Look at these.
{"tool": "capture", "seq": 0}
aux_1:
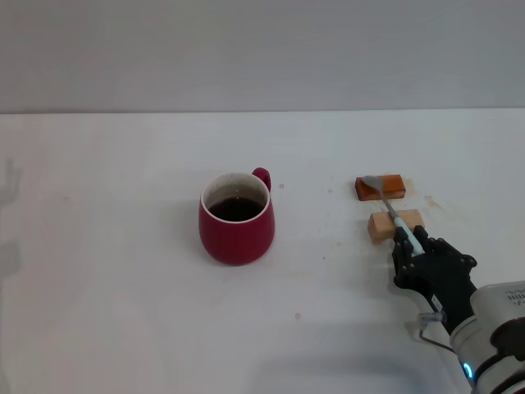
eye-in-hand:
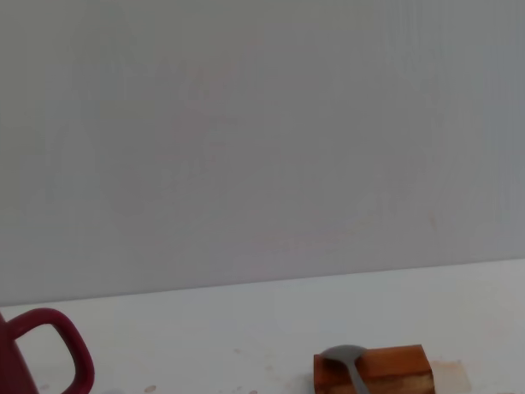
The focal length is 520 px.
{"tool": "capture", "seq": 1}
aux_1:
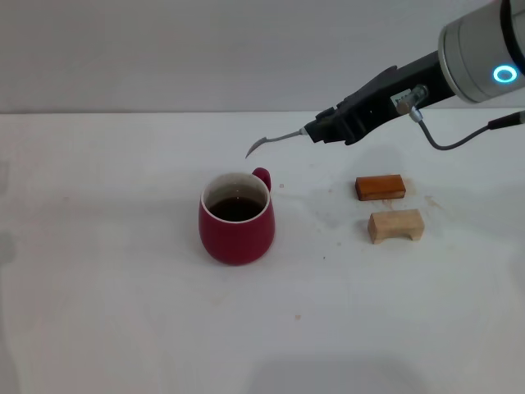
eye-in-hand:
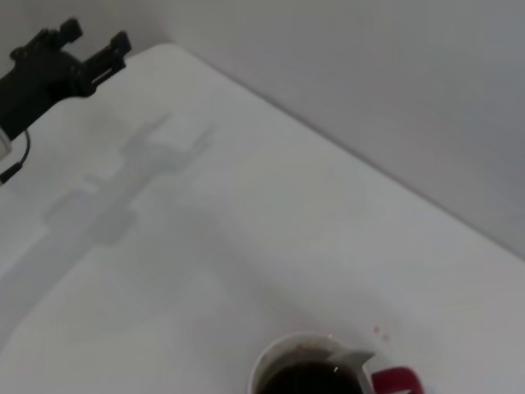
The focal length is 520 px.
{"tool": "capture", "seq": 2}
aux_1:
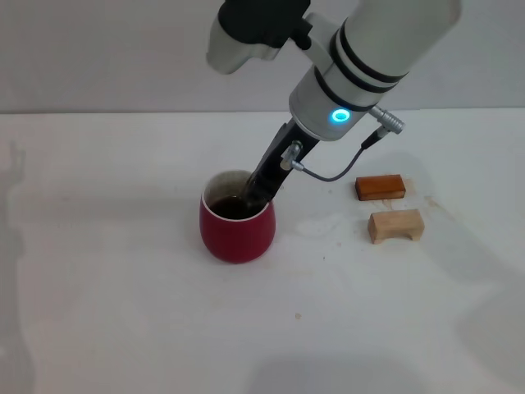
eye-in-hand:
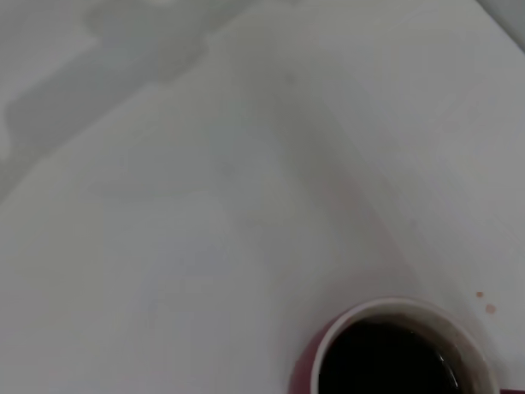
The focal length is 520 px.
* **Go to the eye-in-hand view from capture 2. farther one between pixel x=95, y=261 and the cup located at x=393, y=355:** pixel x=95, y=261
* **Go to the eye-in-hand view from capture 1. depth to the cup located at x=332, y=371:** 37.0 centimetres
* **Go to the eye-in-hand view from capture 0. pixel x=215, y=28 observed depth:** 40.2 centimetres
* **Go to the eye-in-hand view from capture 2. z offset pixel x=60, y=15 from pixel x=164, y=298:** 10.0 centimetres
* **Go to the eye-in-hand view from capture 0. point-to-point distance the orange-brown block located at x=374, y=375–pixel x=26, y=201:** 34.3 centimetres
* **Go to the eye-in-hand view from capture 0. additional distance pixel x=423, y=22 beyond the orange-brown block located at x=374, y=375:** 12.5 centimetres
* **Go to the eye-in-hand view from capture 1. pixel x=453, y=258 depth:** 47.8 centimetres
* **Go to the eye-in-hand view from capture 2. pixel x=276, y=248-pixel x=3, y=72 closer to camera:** pixel x=276, y=248
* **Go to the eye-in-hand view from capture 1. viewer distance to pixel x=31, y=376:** 43.4 centimetres
